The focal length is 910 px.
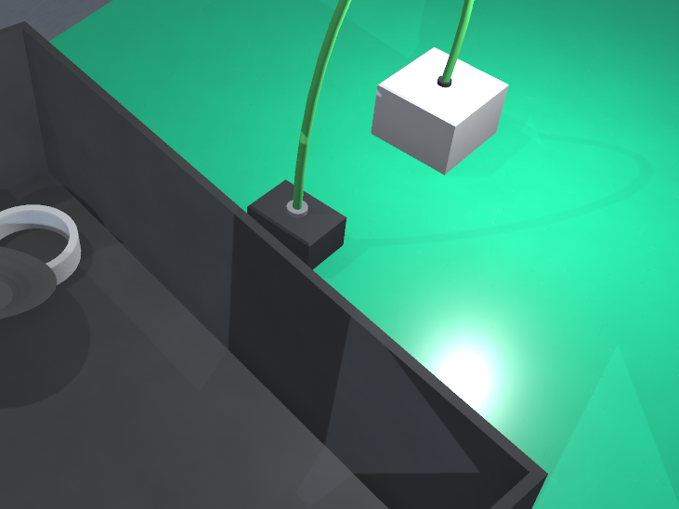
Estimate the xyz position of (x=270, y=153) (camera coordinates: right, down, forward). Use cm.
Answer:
(-7.4, -10.9, 98.5)

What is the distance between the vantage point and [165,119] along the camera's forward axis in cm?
101.1

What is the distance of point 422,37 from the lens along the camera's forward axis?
1176 mm

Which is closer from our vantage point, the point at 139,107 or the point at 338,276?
the point at 338,276

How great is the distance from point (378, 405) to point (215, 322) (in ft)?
0.67

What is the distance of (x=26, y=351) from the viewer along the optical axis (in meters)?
0.77

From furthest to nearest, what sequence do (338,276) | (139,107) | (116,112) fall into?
(139,107)
(338,276)
(116,112)

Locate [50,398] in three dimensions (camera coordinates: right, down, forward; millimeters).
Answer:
(-234, 116, 740)

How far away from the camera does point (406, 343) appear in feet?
2.67

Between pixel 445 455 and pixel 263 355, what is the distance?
20.1cm

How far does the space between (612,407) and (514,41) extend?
577 mm

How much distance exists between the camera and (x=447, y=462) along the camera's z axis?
599mm

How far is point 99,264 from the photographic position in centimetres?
84.6

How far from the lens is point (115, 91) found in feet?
3.41

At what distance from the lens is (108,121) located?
762 mm

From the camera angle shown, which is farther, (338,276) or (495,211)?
(495,211)

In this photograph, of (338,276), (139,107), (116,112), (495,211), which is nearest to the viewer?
(116,112)

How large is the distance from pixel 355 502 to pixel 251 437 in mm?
99

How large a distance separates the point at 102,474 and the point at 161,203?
22.1 centimetres

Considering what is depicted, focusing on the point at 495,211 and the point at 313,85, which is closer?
the point at 313,85

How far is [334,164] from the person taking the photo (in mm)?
981

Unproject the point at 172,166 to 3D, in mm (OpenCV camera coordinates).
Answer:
(-130, -68, 709)

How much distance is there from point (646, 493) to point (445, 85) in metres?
0.47
